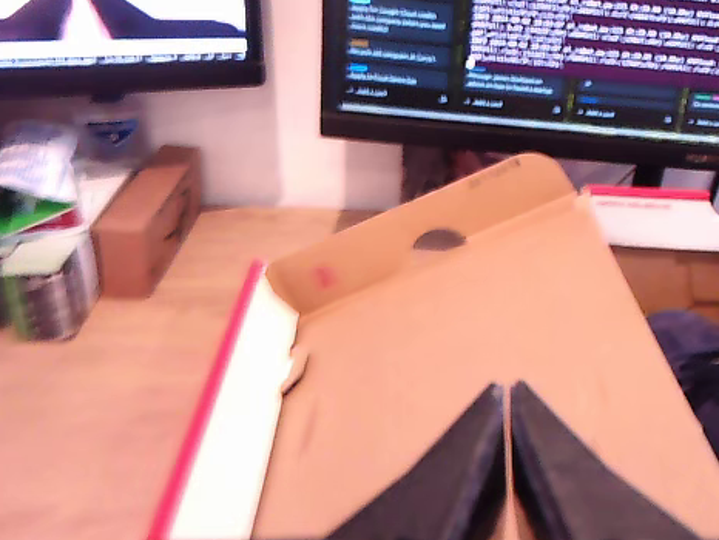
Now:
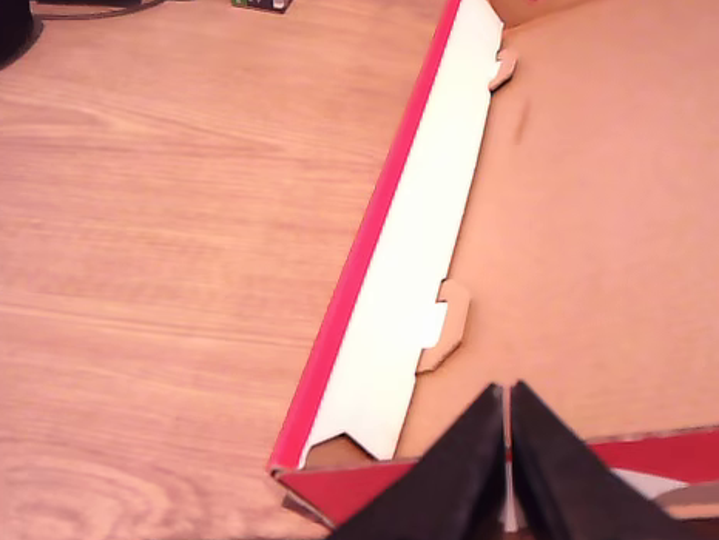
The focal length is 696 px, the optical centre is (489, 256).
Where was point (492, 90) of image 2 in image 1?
[284, 393]
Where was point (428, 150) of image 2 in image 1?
[207, 490]
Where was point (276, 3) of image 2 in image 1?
[63, 334]
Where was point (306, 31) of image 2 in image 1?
[96, 357]
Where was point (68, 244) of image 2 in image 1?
out of view
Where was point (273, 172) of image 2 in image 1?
[49, 537]
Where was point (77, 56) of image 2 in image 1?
out of view
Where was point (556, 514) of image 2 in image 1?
on the gripper
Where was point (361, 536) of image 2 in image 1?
on the gripper
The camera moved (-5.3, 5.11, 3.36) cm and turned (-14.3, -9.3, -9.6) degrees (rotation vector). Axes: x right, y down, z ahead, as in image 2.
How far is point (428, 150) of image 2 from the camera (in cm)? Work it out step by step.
In image 1: (207, 490)
Lens distortion: small
With the camera's turn undone = (207, 490) rotated by (14.3, 9.3, 9.6) degrees = (323, 266)
Parallax in y = 266 - 150 = 116 px
Pixels from centre = 266 - 256 = 10 px
Depth = (focal length · move down - pixels from centre · move ahead) / parallax = (696 · 5.11 - 10 · 3.36) / 116 = (3556.56 - 33.6) / 116 = 3522.96 / 116 = 30.4 cm
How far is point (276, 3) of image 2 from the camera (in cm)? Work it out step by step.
In image 1: (63, 334)
Lens distortion: small
With the camera's turn undone = (63, 334) rotated by (14.3, 9.3, 9.6) degrees = (208, 102)
Parallax in y = 102 - 3 = 99 px
Pixels from centre = 102 - 256 = -154 px
Depth = (focal length · move down - pixels from centre · move ahead) / parallax = (696 · 5.11 - (-154) · 3.36) / 99 = (3556.56 - (-517.44)) / 99 = 4074 / 99 = 41.2 cm
